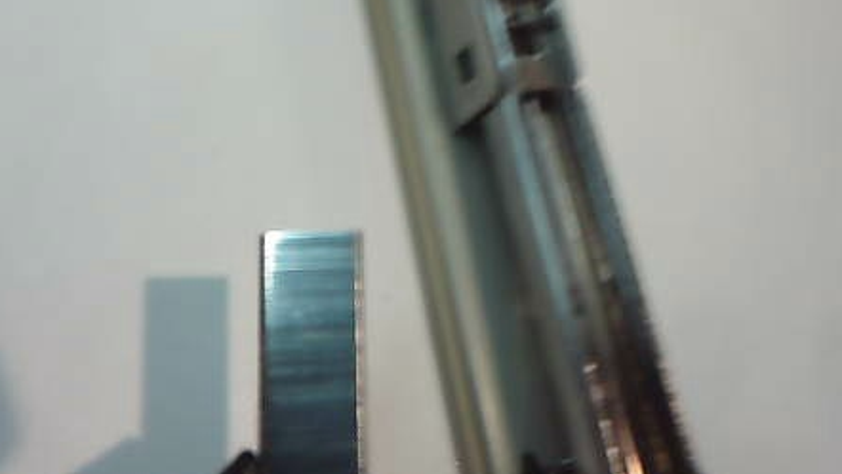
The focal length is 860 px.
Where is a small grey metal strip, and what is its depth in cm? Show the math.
Pixel: (309, 269)
Opposite edges: (262, 374), (361, 372)
Apparent span = √((361 − 262)² + (374 − 372)²) = 99 px
Actual span ≈ 1.2 cm
Depth = focal length × actual span / apparent span = 860 × 1.2 / 99 = 10.4 cm
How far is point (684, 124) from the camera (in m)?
0.209
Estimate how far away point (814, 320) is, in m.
0.208
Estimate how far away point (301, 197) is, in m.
0.165
